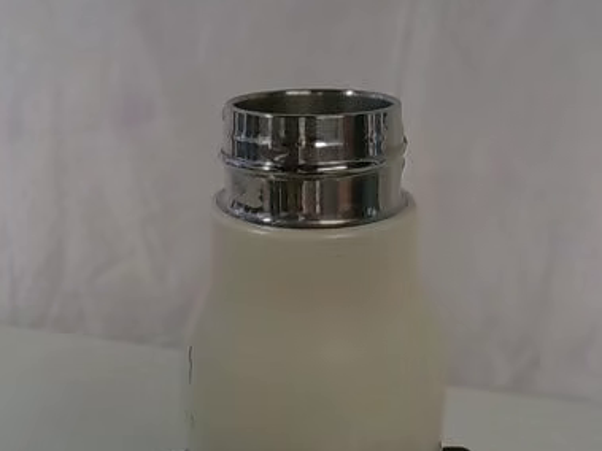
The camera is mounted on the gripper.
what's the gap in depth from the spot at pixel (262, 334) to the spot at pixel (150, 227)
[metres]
The spot at pixel (150, 227) is more remote from the camera than the spot at pixel (262, 334) by 0.384 m.
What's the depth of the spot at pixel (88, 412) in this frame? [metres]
The distance between the lens and the spot at pixel (88, 412) is 0.399 m.
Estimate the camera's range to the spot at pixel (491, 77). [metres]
The distance from the camera to the spot at pixel (491, 77) is 0.413 m.
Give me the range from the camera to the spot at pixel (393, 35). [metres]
The depth of the spot at pixel (393, 35) is 0.420 m.
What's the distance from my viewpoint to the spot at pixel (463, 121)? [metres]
The spot at pixel (463, 121) sits 0.426 m from the camera.
